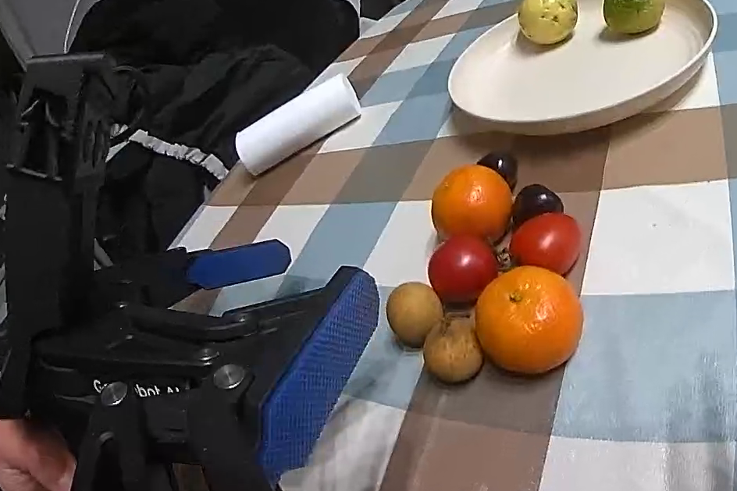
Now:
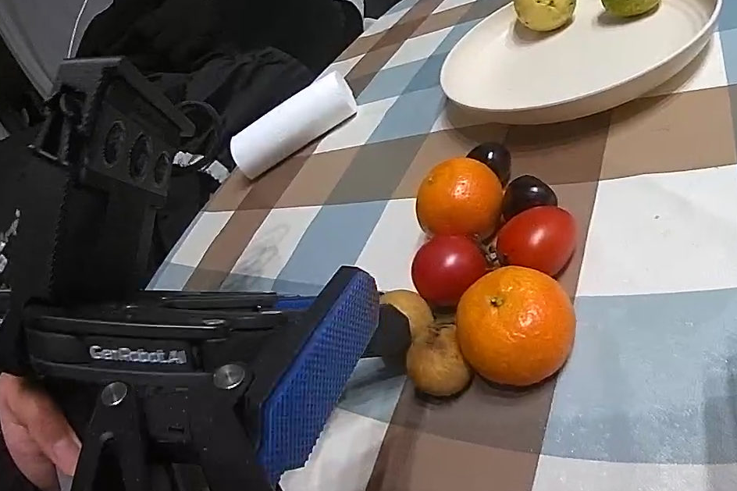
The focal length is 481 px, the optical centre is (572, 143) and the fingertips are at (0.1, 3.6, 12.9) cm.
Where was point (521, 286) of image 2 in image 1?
[537, 284]
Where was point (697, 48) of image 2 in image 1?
[694, 69]
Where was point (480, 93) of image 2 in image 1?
[488, 103]
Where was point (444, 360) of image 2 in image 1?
[455, 348]
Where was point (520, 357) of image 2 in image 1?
[536, 348]
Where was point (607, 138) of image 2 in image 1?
[608, 151]
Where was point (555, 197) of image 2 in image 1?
[562, 204]
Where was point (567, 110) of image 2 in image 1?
[572, 123]
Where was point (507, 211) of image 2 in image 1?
[517, 216]
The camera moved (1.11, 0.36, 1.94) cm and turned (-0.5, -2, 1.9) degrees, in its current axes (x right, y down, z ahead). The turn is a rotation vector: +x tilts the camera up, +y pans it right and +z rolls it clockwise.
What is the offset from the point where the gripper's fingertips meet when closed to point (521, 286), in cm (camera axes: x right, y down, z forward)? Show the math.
In image 1: (537, 284)
Lens distortion: small
Without the rotation = (537, 284) rotated by (0.5, 2, -1.9) degrees = (559, 280)
Shift in x = 559 - 521 = 38 px
Pixels from centre = 559 - 572 = -13 px
Depth = (focal length × move right - pixels from centre × move ahead) / shift = (481 × 1.11 - (-13) × 1.94) / 38 = (533.91 - (-25.22)) / 38 = 559.13 / 38 = 14.7 cm
Right of the camera = (x - centre x) × depth / focal length = (521 - 572) × 14.7 / 481 = -1.6 cm
Down from the camera = (y - centre y) × depth / focal length = (286 - 143) × 14.7 / 481 = 4.4 cm
Offset = (right, down, depth) - fingertips = (-1.6, 4.4, 14.7) - (0.1, 3.6, 12.9) = (-1.7, 0.8, 1.8) cm
Between the fingers? no
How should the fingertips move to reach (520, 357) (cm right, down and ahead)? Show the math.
In image 1: (536, 348)
Lens distortion: noticeable, but triangulation still works here
Without the rotation = (536, 348) rotated by (0.5, 2, -1.9) degrees = (560, 344)
Shift in x = 560 - 520 = 40 px
Pixels from centre = 560 - 572 = -12 px
Depth = (focal length × move right - pixels from centre × move ahead) / shift = (481 × 1.11 - (-12) × 1.94) / 40 = (533.91 - (-23.28)) / 40 = 557.19 / 40 = 13.9 cm
Right of the camera ≈ -1.6 cm
Down from the camera ≈ 6.7 cm
Offset = (right, down, depth) - fingertips = (-1.6, 6.7, 13.9) - (0.1, 3.6, 12.9) = (-1.7, 3.1, 1.0) cm
Between the fingers? no
